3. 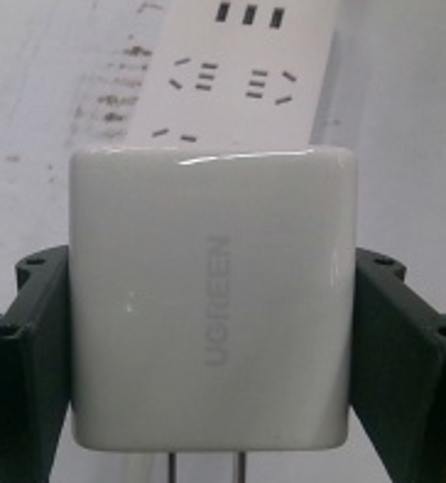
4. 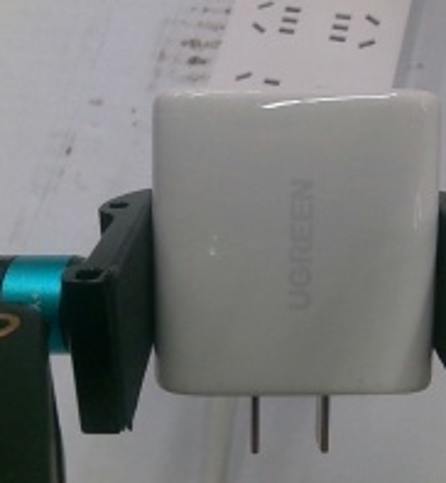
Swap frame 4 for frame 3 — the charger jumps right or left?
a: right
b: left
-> b: left
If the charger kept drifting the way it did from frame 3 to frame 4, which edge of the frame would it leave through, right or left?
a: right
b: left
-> a: right
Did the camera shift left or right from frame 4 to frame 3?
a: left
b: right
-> b: right
